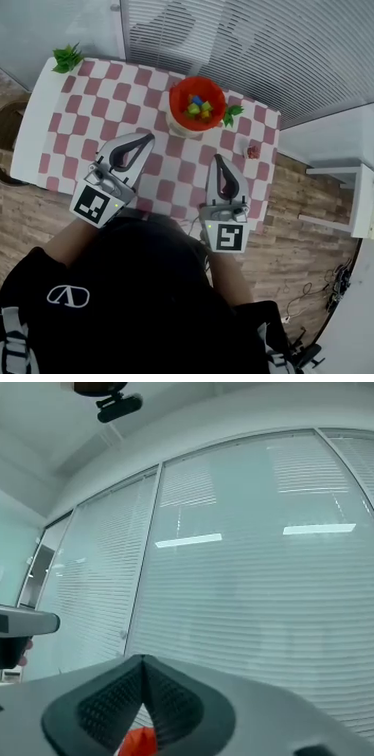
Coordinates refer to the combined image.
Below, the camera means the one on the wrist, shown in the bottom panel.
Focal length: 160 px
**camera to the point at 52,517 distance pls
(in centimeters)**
About 176.6 centimetres.

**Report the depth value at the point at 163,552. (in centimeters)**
About 80.1 centimetres.

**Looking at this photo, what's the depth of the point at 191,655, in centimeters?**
About 56.0 centimetres.

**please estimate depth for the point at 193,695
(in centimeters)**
About 6.2 centimetres.

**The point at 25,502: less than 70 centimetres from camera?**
No.

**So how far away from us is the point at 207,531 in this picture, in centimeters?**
About 76.9 centimetres.

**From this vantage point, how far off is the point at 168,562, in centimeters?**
About 76.4 centimetres.

